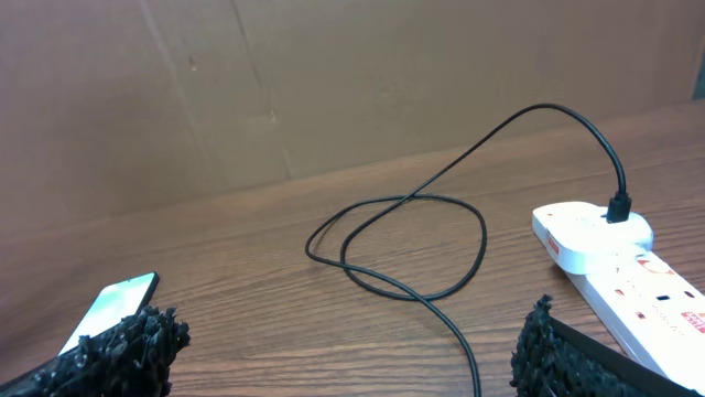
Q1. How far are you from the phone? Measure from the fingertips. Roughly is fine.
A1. Around 0.45 m.

